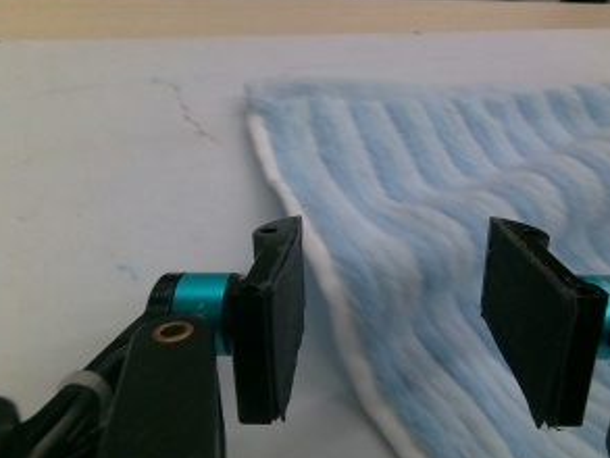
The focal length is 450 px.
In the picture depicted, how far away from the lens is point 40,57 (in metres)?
0.186

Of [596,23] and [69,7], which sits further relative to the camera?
[596,23]

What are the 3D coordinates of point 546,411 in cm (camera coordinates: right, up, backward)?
(4.1, -3.1, -7.2)

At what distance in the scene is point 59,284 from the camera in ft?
0.422

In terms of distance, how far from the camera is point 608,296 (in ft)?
0.214

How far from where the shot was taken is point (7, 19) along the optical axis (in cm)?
19.8

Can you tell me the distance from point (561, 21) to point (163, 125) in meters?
0.303

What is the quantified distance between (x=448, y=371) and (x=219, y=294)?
8.1 cm

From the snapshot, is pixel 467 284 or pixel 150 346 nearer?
pixel 150 346

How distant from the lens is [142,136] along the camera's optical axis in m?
0.168

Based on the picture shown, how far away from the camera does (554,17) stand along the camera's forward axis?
0.320 m

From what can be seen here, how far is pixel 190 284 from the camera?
81 millimetres

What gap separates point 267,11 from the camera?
24.2 cm

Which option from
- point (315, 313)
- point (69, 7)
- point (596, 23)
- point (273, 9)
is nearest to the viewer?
point (315, 313)

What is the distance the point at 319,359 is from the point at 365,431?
2.3 centimetres

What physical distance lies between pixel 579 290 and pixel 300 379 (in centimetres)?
7.7

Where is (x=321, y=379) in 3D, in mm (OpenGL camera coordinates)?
(5, -41, -123)

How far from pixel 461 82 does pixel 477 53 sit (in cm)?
4.0

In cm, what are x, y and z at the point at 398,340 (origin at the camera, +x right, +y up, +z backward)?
(2.8, -3.3, -13.0)

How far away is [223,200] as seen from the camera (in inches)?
6.14

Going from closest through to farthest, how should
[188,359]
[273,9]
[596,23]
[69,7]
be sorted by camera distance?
1. [188,359]
2. [69,7]
3. [273,9]
4. [596,23]

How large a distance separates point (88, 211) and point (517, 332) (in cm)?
12.5

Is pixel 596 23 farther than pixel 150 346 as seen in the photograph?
Yes
